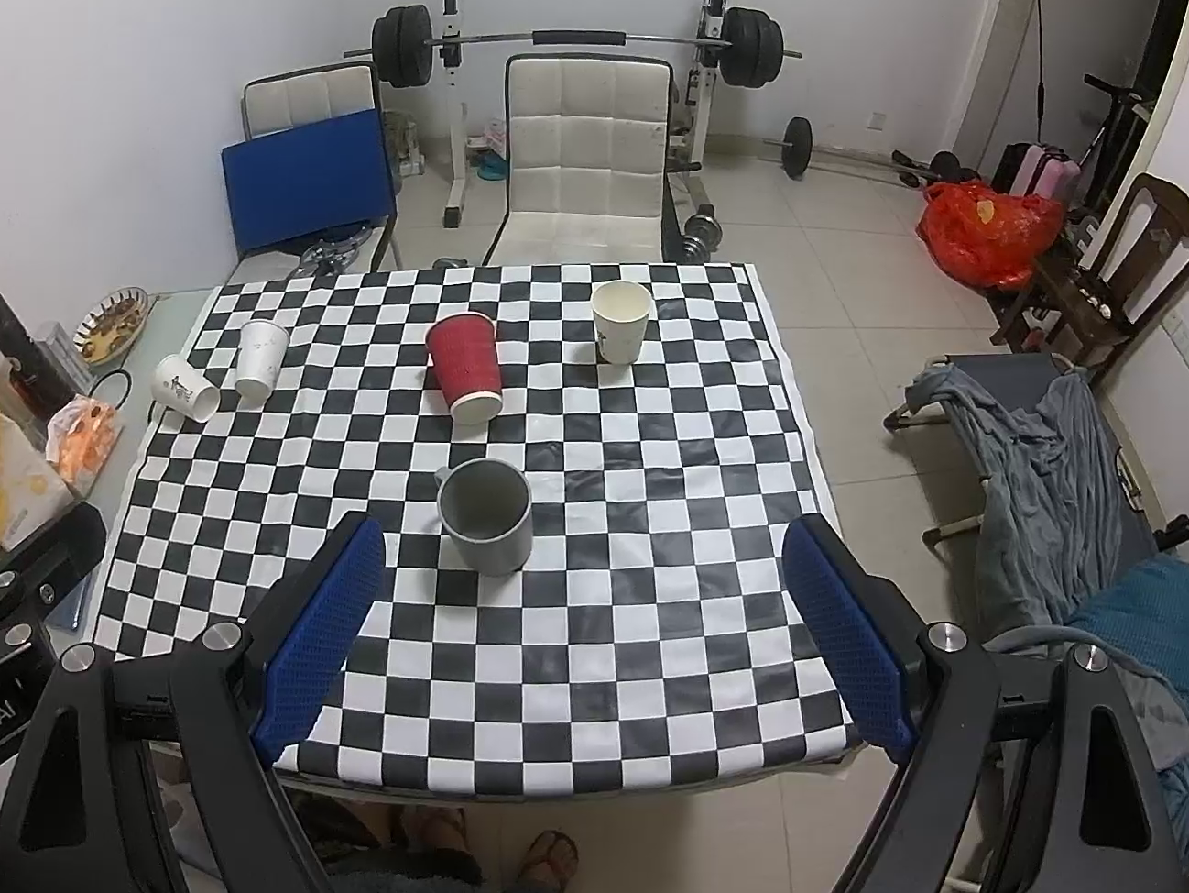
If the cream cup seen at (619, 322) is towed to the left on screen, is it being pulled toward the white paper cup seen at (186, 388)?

yes

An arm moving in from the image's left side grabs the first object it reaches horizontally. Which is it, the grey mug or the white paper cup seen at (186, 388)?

the white paper cup

